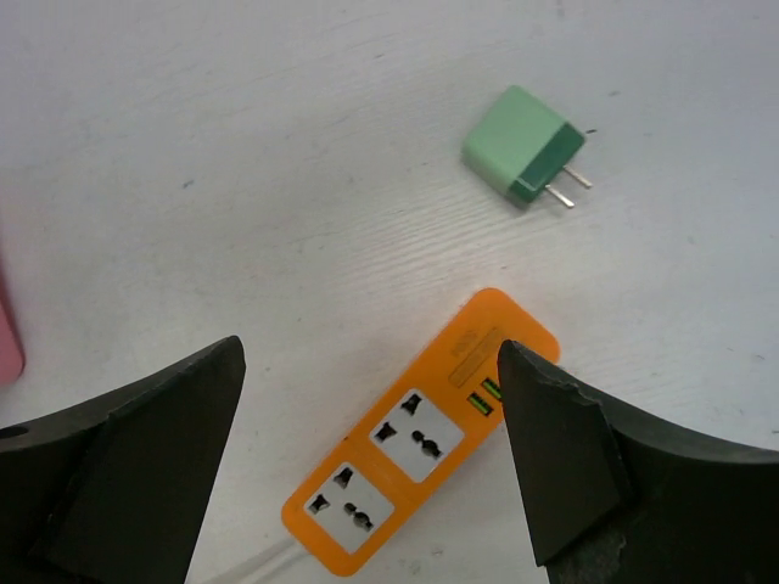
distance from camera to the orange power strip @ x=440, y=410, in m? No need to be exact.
approx. 0.22 meters

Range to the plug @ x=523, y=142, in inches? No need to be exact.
approx. 9 inches

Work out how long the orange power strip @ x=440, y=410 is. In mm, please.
approx. 157 millimeters

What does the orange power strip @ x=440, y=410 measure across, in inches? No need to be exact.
approx. 2 inches

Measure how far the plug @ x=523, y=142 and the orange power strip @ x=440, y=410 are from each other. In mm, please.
approx. 131 millimeters

